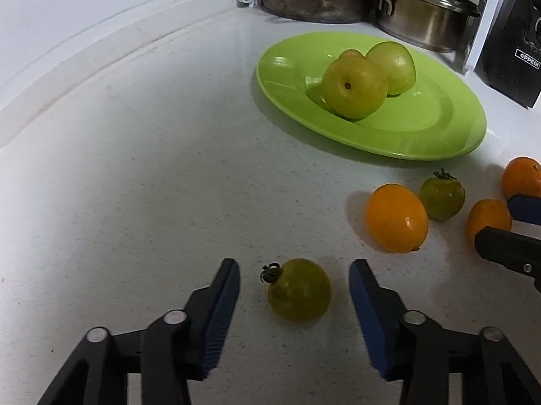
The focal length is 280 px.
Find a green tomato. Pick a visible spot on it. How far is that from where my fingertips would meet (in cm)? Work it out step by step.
Where the fingertips would meet: pixel (293, 266), depth: about 13.1 cm
Green tomato: pixel (300, 290), depth: about 10.8 cm
Ahead = object depth - fingertip depth = 10.8 - 13.1 = -2.3 cm
Right of the fingertips: about 0.3 cm
Down from the fingertips: about 0.4 cm
Straight-line distance = sqrt(ahead^2 + right^2 + down^2) = sqrt((-2.3)^2 + 0.3^2 + 0.4^2) = 2.4 cm
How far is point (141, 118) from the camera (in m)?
0.208
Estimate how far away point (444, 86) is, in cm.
24.7
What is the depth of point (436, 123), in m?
0.213
